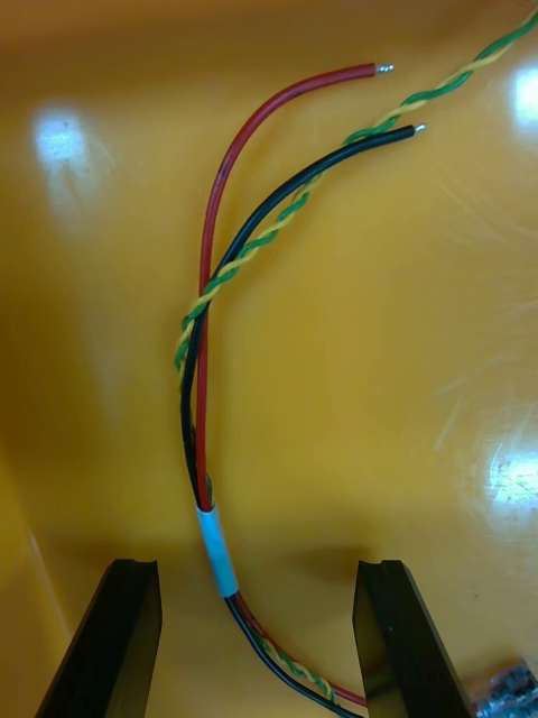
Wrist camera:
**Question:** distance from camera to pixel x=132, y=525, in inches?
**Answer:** 4.2 in

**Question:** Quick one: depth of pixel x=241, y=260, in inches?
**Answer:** 3.3 in

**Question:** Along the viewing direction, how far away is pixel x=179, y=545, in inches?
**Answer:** 4.2 in

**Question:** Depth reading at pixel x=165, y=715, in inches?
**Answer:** 5.0 in

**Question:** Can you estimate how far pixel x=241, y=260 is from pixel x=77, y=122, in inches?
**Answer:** 1.5 in

